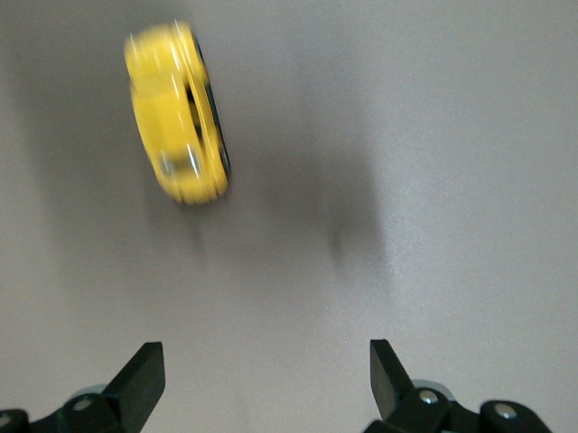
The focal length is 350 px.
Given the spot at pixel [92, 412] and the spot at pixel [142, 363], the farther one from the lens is the spot at pixel [142, 363].
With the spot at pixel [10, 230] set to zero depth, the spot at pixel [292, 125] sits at -37 millimeters.
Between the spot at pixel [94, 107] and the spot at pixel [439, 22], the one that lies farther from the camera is the spot at pixel [94, 107].
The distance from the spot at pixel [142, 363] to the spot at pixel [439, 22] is 240 millimeters.
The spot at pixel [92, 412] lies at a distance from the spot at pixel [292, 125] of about 184 millimeters.
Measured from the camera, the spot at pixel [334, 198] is 232 millimeters away.
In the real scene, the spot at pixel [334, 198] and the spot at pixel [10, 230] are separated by 248 millimeters, point to point.
